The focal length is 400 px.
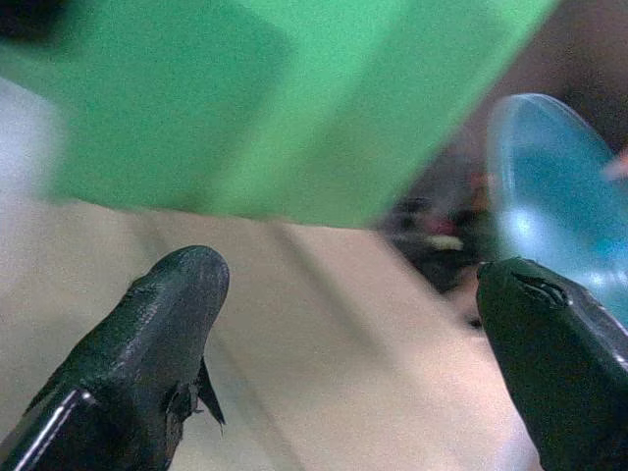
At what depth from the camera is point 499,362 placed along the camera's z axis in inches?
3.50

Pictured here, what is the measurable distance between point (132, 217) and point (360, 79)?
0.854ft

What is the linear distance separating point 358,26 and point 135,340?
0.366 meters

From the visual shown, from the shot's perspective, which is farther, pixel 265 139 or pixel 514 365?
pixel 265 139

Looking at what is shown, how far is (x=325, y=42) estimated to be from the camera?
34.7 cm

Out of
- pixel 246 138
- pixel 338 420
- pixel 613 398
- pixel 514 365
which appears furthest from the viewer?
pixel 246 138

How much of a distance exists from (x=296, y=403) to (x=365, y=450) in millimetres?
61

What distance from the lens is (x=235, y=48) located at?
29.5cm

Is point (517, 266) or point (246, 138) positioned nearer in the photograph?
point (517, 266)

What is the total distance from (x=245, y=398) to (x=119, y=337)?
0.213 m

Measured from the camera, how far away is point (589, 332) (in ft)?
0.216

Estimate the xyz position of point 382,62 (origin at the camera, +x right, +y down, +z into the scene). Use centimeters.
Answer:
(7.0, -18.6, 41.4)

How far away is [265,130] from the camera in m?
0.379

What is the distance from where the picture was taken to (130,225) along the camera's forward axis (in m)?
0.321

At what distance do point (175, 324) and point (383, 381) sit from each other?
340mm

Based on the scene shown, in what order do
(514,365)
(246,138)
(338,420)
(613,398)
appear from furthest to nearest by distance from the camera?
(246,138)
(338,420)
(514,365)
(613,398)

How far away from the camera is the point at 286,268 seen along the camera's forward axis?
427mm

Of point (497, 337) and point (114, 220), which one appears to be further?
point (114, 220)

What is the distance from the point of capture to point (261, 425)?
247 mm

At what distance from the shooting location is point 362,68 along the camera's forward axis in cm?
40.2

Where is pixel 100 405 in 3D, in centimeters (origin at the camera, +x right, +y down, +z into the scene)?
(-3.1, 2.3, 5.7)

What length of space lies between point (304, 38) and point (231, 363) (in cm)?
26.2

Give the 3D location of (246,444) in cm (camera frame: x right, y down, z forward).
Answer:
(-3.9, 11.7, 22.9)
